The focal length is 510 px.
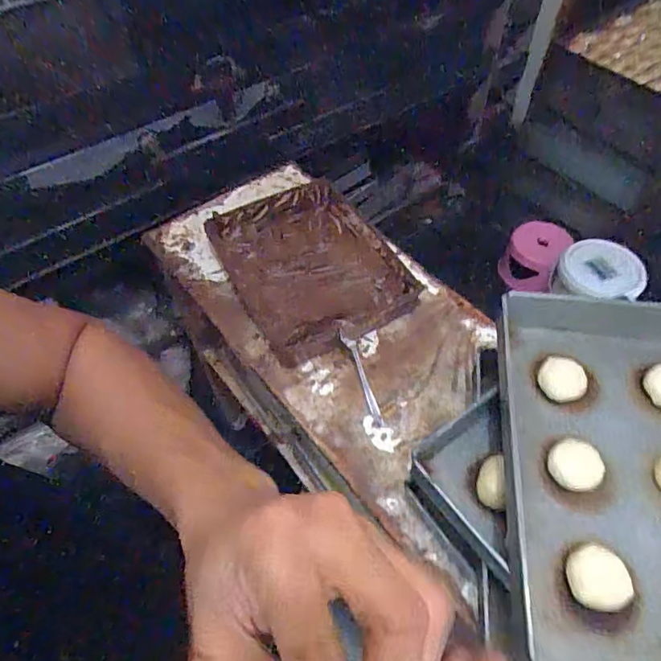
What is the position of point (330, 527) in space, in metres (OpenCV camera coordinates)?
(0.000, 0.074, 0.192)

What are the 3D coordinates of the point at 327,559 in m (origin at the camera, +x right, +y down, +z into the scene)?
(-0.001, 0.082, 0.183)

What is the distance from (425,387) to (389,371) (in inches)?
2.64

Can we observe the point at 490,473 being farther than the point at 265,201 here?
No

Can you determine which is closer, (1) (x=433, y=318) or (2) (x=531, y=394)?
(2) (x=531, y=394)

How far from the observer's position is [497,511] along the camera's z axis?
59.1 cm

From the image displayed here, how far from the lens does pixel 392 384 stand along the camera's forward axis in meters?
0.850

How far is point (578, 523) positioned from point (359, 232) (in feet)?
2.172

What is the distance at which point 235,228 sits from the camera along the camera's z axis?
1018mm

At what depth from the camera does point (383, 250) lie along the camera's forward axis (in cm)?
95.9

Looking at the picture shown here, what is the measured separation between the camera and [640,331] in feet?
2.152

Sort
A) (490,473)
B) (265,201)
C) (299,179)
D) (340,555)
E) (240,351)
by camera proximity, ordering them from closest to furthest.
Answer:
1. (340,555)
2. (490,473)
3. (240,351)
4. (265,201)
5. (299,179)

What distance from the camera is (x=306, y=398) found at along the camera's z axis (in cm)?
83.1

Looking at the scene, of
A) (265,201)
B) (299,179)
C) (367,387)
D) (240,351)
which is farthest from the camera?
(299,179)

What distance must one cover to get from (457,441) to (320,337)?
0.355m

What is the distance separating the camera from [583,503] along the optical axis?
541mm

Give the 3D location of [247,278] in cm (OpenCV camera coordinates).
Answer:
(-15.9, -9.9, 97.0)

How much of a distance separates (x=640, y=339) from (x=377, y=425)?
38.3 cm

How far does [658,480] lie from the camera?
1.762ft

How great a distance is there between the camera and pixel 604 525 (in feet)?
1.727

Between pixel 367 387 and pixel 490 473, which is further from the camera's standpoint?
pixel 367 387

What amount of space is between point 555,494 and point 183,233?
859 mm

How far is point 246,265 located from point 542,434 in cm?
61.0
